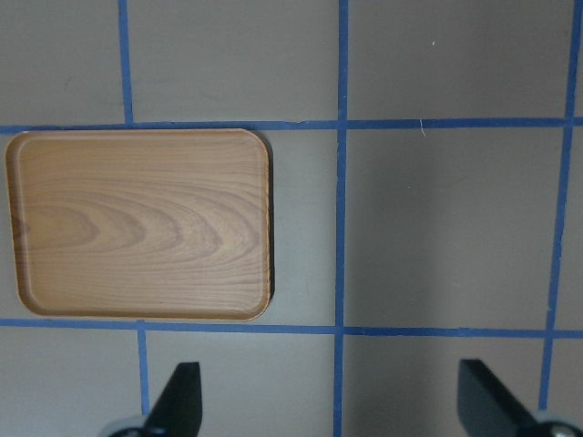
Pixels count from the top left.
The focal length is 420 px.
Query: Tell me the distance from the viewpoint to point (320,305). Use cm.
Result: That's 49.8 centimeters.
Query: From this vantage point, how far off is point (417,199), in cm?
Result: I'd estimate 47.3 centimeters.
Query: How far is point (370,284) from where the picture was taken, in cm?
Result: Close to 49.1 centimeters.
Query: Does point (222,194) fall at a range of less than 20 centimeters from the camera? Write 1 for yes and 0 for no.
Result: 0
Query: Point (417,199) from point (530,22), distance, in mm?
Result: About 217 millimeters.
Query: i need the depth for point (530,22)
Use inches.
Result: It's 17.3 inches away.
